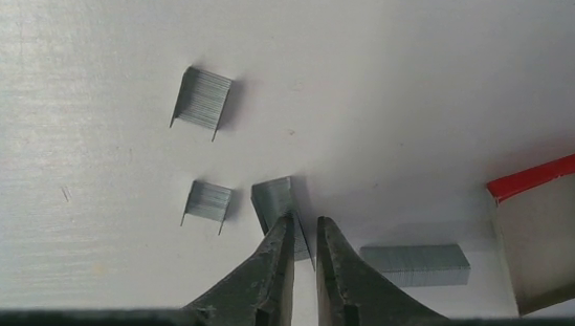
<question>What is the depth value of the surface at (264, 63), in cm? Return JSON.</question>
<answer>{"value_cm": 12.7}</answer>
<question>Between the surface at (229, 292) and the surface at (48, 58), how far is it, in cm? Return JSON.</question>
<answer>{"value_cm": 8.6}</answer>
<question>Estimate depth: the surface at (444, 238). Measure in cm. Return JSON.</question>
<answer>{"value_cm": 15.6}</answer>
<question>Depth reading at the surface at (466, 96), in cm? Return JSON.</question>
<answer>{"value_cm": 13.2}</answer>
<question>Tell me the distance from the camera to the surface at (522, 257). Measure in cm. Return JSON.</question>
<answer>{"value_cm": 16.0}</answer>
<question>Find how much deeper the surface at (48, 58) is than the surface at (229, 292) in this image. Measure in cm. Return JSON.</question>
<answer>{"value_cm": 4.2}</answer>
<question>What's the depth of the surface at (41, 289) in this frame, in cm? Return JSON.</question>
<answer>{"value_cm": 16.3}</answer>
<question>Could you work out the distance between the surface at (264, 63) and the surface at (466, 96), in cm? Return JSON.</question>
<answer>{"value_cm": 6.1}</answer>
